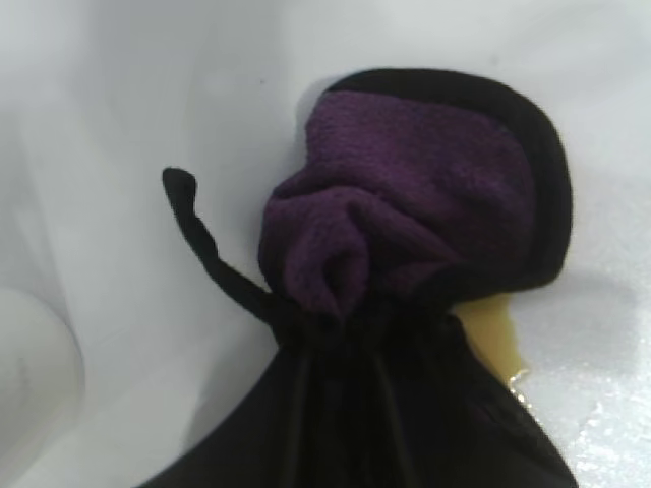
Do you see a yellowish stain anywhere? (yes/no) Yes
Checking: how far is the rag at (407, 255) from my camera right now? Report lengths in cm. Estimated at 13.7 cm.
